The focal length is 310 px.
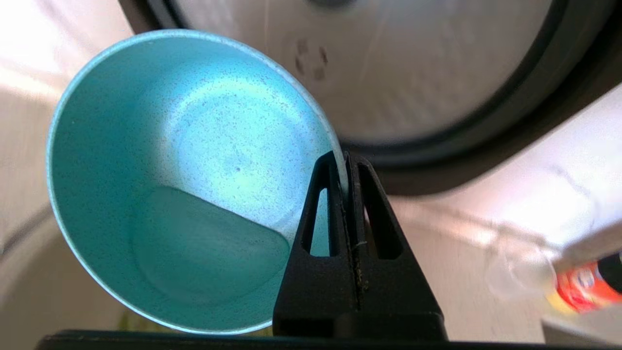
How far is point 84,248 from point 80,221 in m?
0.013

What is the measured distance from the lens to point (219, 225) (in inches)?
6.98

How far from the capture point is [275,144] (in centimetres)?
16.5

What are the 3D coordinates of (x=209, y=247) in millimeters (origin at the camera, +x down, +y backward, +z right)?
(39, -172, -57)

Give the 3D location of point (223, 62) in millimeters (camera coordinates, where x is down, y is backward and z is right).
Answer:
(-54, -146, -41)

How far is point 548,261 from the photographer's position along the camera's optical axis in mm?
459

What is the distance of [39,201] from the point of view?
425 millimetres

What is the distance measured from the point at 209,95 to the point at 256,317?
0.113 meters

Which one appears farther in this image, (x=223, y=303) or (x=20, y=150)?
(x=20, y=150)

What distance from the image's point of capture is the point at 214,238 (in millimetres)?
175

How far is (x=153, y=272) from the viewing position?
160 millimetres

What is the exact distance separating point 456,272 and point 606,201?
21.0 cm

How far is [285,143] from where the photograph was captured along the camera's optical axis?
16.3 cm

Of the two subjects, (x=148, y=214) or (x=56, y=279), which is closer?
(x=148, y=214)

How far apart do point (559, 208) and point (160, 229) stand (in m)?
0.456

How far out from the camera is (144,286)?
0.153 meters

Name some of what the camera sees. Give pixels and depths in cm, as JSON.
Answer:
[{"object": "bowl", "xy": [184, 179], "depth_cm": 17.9}]

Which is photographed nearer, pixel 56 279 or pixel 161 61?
pixel 161 61
